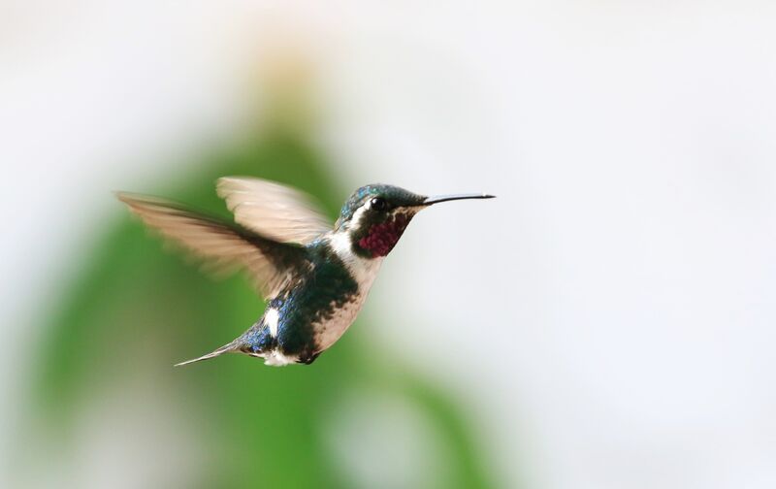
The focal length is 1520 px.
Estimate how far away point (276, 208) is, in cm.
39.0
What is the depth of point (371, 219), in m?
0.323
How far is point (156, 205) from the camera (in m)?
0.301
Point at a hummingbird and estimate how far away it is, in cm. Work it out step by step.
Pixel: (291, 255)
Edge pixels: (116, 194), (492, 197)
Size in the image = √((492 − 116)² + (197 − 194)²) = 376 px
Real size ≈ 8.2 cm
Distance = focal length × real size / size in the image = 1520 × 8.2 / 376 = 33.1 cm
